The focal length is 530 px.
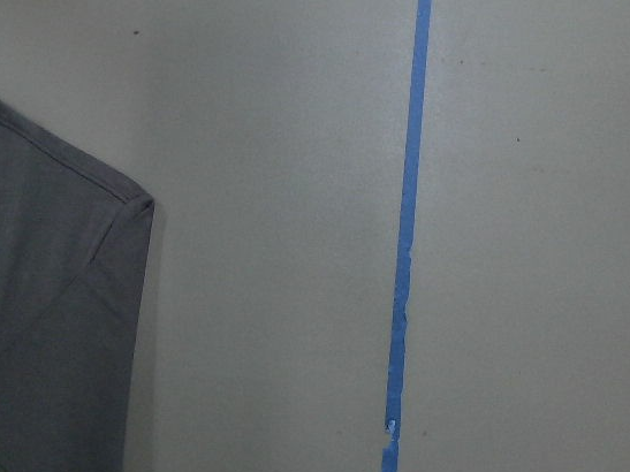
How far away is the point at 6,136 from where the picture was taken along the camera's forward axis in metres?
0.383

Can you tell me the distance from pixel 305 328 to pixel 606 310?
204mm

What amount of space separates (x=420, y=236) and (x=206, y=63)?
8.03 inches

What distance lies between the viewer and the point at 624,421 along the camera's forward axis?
345 mm

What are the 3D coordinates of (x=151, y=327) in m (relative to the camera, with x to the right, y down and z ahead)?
(-0.109, 0.061, 0.354)

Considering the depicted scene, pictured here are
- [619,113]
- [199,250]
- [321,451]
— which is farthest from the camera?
[619,113]

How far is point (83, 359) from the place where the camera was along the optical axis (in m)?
0.348

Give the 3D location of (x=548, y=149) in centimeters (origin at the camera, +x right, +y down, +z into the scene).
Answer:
(17.0, -6.3, 38.8)

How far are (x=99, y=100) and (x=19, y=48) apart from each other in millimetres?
78

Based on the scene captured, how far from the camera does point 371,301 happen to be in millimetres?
361

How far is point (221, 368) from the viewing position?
1.144ft

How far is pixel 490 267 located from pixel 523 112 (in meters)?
0.121

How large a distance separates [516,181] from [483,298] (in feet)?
0.293

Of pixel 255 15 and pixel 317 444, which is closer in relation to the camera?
pixel 317 444

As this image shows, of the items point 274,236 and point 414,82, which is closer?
point 274,236

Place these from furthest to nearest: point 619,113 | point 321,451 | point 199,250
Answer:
point 619,113 → point 199,250 → point 321,451

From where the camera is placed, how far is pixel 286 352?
1.154ft

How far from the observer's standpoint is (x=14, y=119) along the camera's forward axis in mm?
385

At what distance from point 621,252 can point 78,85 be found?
0.407 meters

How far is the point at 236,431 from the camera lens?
340 mm

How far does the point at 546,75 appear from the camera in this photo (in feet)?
1.318

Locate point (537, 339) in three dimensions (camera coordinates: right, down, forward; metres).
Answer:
(0.148, 0.069, 0.357)

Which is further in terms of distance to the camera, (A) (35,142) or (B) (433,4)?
(B) (433,4)
